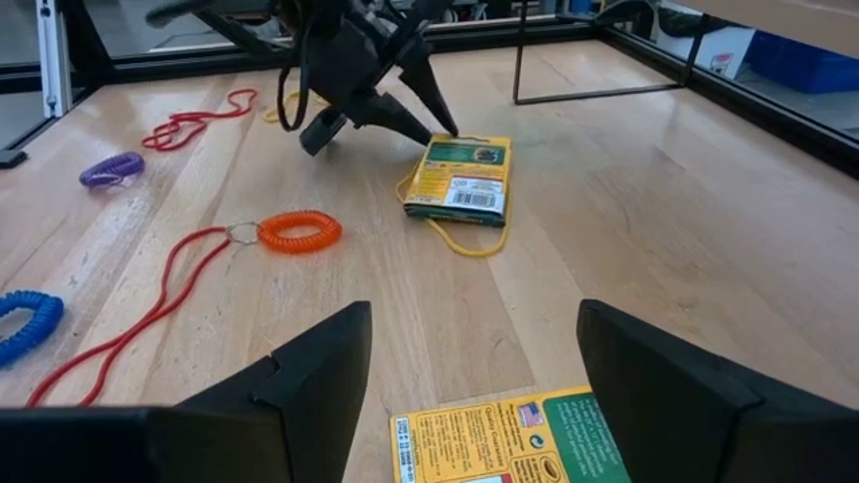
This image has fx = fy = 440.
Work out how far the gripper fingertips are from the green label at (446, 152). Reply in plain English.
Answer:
Straight-line range from the fingertips to the green label at (446, 152): 10.8in.
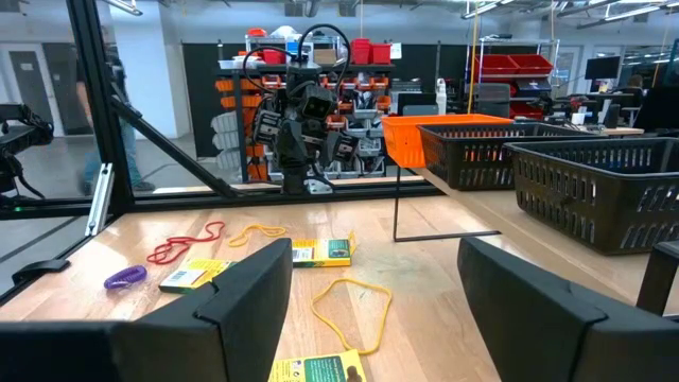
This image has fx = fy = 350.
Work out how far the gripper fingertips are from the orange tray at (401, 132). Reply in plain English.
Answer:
Straight-line range from the fingertips to the orange tray at (401, 132): 13.7in.
